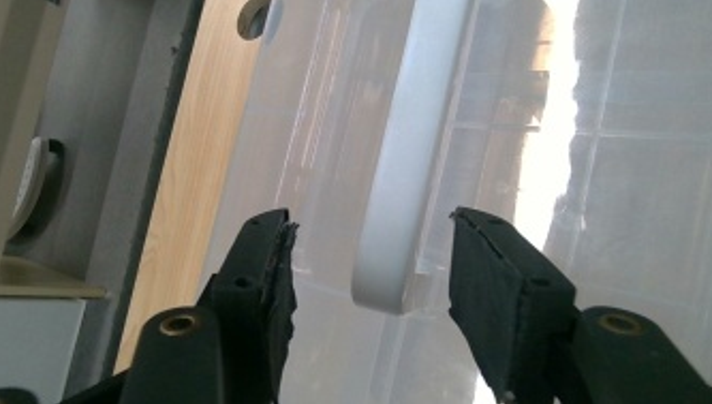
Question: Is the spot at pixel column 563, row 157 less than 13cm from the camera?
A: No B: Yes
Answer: A

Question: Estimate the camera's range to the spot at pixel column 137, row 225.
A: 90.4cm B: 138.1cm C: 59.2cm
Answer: B

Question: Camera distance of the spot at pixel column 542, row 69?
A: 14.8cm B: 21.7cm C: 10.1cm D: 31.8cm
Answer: D

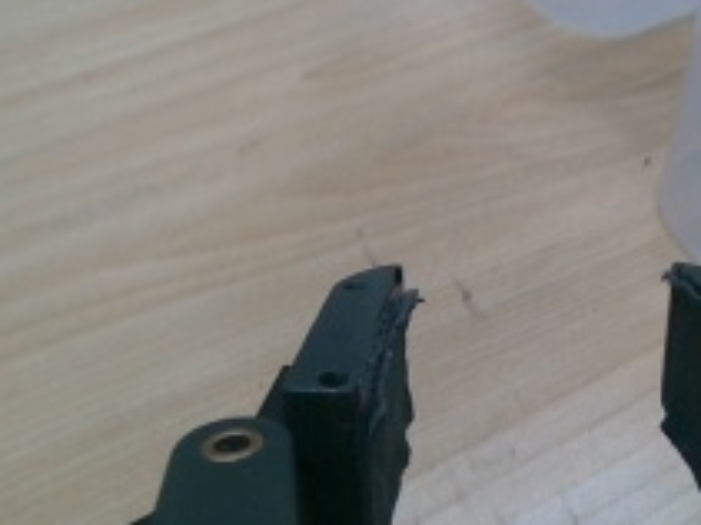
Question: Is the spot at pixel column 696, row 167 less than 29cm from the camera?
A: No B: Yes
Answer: B

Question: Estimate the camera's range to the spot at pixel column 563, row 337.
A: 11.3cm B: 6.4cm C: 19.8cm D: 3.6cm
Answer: C

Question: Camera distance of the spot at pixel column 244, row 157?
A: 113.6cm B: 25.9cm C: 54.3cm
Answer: B

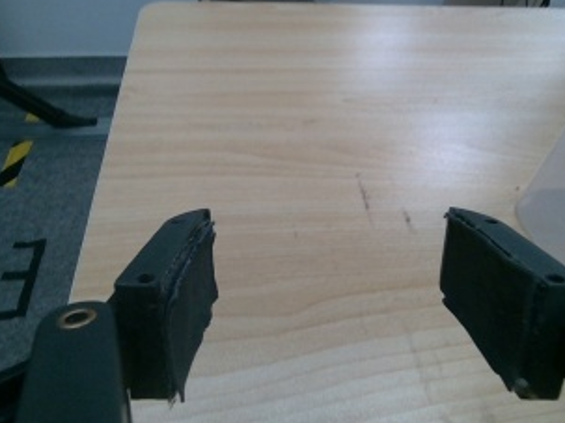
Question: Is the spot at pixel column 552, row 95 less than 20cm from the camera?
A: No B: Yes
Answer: A

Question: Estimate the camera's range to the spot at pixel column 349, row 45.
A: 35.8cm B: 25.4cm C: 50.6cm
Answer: A

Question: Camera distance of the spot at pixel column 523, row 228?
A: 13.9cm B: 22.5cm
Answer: B

